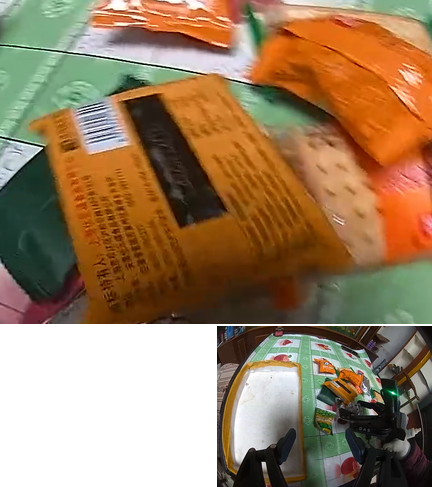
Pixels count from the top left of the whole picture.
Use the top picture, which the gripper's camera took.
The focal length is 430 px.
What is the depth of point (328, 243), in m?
0.118
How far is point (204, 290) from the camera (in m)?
0.111
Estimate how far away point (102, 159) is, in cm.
13.2
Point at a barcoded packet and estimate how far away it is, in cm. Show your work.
Position in the image: (180, 193)
Endpoints: (67, 225), (289, 166)
Size in pixels = √((289 - 67)² + (225 - 166)²) = 230 px
Actual size ≈ 6.9 cm
Distance = focal length × actual size / size in pixels = 430 × 6.9 / 230 = 12.9 cm
